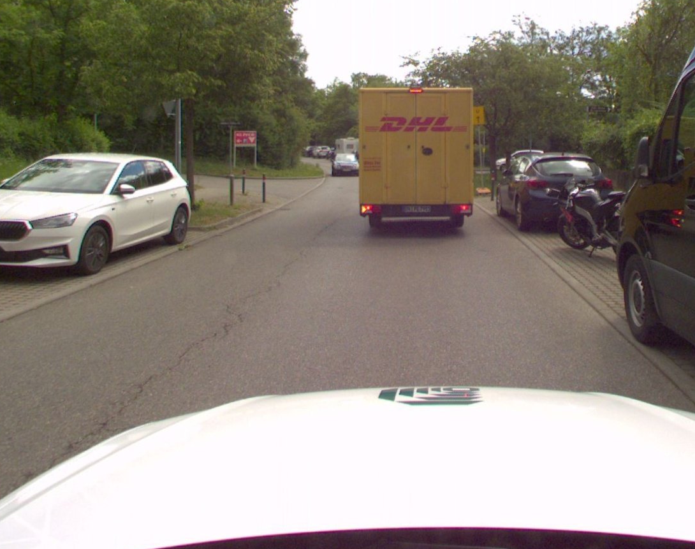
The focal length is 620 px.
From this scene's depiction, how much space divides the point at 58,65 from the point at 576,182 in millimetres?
18097

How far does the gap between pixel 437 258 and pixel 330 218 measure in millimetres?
6200

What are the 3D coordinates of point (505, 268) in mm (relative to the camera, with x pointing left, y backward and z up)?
(-2067, -7959, 80)

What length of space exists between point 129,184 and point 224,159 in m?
26.8

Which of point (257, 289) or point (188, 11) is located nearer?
point (257, 289)

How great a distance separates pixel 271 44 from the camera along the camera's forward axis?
14.2 m

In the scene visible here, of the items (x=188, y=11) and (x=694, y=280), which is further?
(x=188, y=11)

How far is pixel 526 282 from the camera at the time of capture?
705 centimetres

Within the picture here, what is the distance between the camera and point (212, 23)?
13.9 m

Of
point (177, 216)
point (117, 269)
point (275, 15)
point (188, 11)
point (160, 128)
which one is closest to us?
point (117, 269)

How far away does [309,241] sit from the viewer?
11.0 metres

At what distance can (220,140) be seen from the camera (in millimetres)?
34302

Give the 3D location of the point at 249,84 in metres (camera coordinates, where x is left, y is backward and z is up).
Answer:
(2.15, -13.66, 4.20)

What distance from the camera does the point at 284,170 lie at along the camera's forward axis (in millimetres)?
37410

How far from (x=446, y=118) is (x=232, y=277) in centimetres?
490

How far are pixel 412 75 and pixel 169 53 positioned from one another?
1315 cm

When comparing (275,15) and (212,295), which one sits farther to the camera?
(275,15)

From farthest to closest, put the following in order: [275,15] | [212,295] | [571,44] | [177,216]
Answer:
1. [571,44]
2. [275,15]
3. [177,216]
4. [212,295]

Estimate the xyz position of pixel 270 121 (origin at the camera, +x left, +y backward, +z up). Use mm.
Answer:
(4327, -35315, 8685)

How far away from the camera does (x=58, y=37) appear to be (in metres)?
18.0

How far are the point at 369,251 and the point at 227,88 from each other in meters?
7.02

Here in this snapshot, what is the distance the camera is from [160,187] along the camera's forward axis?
9922mm

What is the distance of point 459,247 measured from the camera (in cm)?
985
